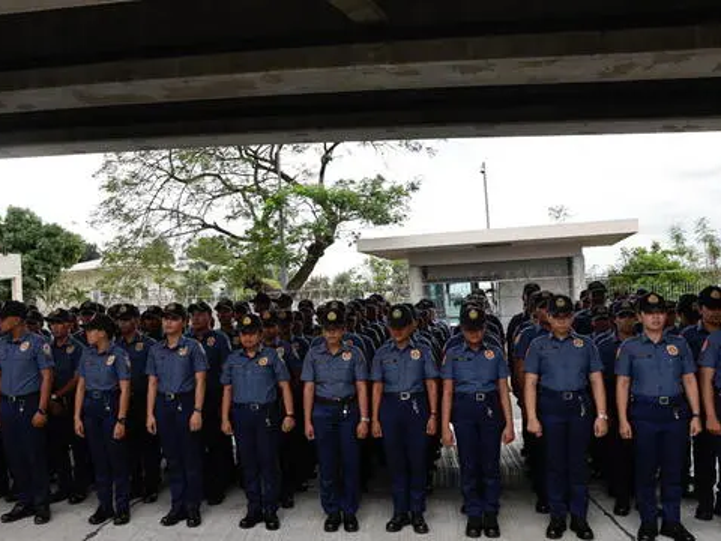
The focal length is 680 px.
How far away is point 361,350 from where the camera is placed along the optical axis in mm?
5482

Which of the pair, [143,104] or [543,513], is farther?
[143,104]

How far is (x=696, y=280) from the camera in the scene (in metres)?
11.6

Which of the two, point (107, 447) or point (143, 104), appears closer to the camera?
point (107, 447)

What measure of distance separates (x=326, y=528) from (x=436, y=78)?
12.5 ft

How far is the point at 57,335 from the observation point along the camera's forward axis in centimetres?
630

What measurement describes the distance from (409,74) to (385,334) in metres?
3.13

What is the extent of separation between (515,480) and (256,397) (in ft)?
8.87

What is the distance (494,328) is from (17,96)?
202 inches

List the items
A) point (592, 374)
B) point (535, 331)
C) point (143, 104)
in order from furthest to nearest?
point (143, 104) → point (535, 331) → point (592, 374)

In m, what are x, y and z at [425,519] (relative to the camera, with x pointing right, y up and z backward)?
(0.52, -1.98, -5.44)

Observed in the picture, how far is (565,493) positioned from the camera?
512 centimetres

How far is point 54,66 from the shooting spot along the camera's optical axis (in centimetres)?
579

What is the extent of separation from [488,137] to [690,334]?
309cm

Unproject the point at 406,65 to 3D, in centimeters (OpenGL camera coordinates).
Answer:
(37, 166, -552)

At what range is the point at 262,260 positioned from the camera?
1651cm

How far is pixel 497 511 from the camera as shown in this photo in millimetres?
5201

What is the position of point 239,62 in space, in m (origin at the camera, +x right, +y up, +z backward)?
(-1.01, 1.73, -5.58)

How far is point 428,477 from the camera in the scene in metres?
6.18

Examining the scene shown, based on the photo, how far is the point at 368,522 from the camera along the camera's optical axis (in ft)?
17.7

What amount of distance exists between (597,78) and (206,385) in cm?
433

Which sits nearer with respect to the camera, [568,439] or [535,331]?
[568,439]

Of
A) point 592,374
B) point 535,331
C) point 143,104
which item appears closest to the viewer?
point 592,374
